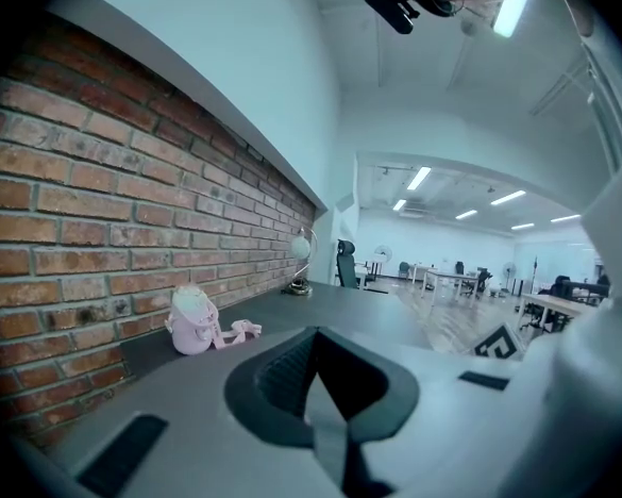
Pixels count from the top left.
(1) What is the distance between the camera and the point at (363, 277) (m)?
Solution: 2.18 meters.
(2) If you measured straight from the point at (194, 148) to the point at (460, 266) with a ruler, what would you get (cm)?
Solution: 770 centimeters.
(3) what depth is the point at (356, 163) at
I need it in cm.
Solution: 164 centimeters.
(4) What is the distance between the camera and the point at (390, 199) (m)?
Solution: 5.12 meters.
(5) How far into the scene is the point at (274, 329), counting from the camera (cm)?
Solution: 51 centimeters.
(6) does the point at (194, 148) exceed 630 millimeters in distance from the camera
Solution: No.
